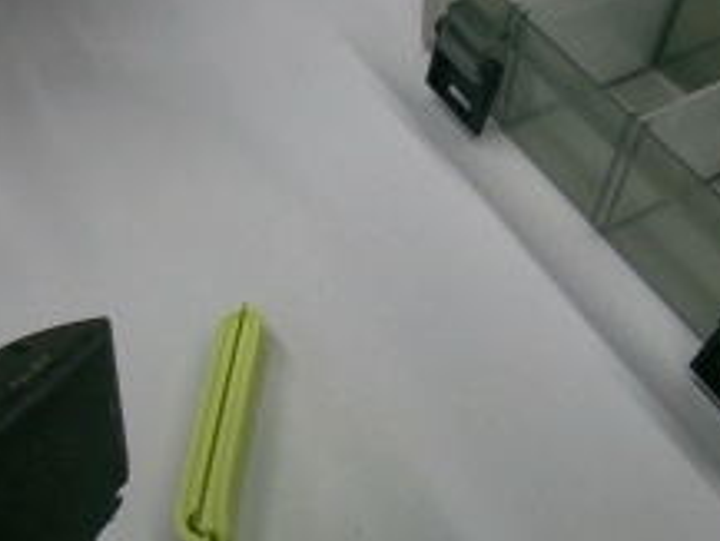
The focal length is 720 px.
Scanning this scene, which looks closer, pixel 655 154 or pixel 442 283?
pixel 655 154

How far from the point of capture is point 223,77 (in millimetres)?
241

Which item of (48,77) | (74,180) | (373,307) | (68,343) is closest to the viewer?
(68,343)

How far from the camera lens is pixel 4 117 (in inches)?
9.09

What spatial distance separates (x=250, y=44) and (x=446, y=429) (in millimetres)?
153

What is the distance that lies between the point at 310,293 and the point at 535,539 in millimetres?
82

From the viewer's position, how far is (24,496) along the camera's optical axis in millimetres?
69

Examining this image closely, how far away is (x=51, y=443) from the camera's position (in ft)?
0.24

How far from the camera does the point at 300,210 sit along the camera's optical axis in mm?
206

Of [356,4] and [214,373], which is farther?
[356,4]

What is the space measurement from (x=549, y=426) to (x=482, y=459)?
18 millimetres

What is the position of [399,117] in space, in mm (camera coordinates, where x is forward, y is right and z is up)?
(228, 13, 48)

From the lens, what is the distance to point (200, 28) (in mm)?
257

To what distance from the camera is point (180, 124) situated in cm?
22.8

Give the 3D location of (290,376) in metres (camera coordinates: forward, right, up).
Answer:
(0.174, -0.016, -0.026)

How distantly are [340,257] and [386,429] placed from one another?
0.05 m

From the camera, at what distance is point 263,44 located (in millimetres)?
251

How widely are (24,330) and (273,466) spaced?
0.07 m

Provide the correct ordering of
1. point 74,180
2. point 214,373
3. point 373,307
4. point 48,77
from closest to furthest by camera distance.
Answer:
point 214,373, point 373,307, point 74,180, point 48,77

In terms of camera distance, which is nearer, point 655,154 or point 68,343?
point 68,343

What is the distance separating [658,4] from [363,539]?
0.578 feet

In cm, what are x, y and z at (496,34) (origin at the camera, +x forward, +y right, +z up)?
(19.7, 3.7, 6.4)

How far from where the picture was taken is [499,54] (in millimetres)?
198
